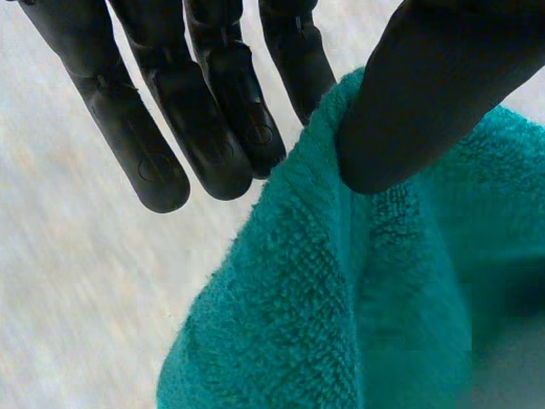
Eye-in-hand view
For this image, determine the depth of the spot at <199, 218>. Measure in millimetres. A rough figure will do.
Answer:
I'd say 645 millimetres.
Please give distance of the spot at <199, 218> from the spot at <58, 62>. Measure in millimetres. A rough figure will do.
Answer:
I'd say 312 millimetres.
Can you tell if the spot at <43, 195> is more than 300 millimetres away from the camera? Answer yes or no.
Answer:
yes
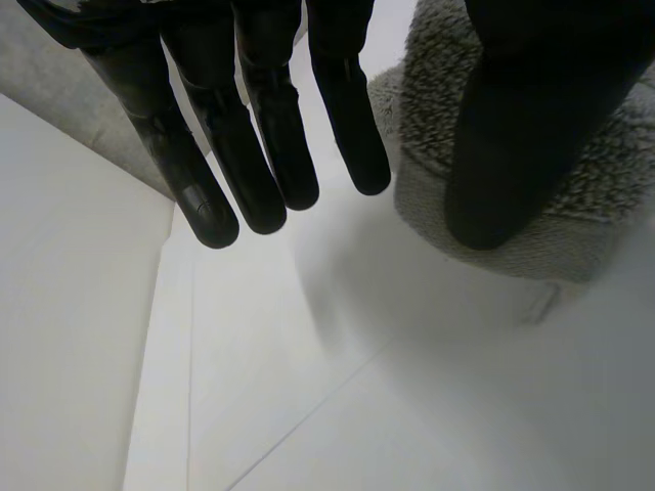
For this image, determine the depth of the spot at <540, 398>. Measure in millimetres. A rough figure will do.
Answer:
I'd say 112 millimetres.
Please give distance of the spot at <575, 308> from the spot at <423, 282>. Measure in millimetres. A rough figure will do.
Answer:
I'd say 58 millimetres.
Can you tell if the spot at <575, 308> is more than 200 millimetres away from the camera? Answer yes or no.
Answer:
no
